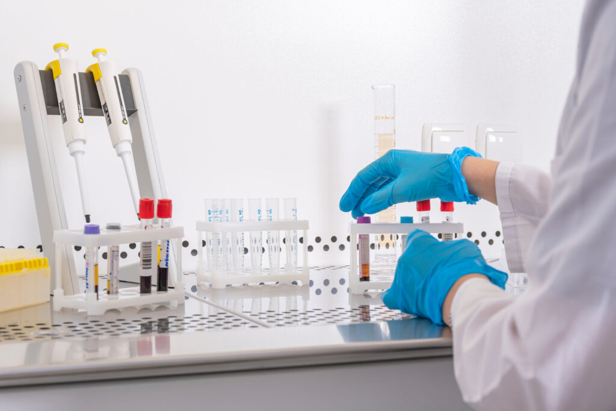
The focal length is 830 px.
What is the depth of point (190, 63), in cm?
129.8
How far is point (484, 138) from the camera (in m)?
1.346
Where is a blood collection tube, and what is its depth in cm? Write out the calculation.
Location: (147, 247)
Edges: (145, 293), (147, 198)
Size in the image = √((147 - 145)² + (293 - 198)²) = 95 px
Real size ≈ 11.2 cm
Depth = focal length · real size / size in the image = 830 · 11.2 / 95 = 97.9 cm
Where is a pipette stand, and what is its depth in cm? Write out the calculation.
Location: (49, 172)
Edges: (78, 290), (80, 74)
Size in the image = √((80 - 78)² + (290 - 74)²) = 216 px
Real size ≈ 28.0 cm
Depth = focal length · real size / size in the image = 830 · 28.0 / 216 = 107.6 cm
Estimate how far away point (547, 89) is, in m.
1.497
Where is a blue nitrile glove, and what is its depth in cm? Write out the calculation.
Location: (408, 180)
Edges: (342, 195), (479, 156)
Size in the image = √((479 - 342)² + (195 - 156)²) = 142 px
Real size ≈ 17.9 cm
Depth = focal length · real size / size in the image = 830 · 17.9 / 142 = 104.6 cm
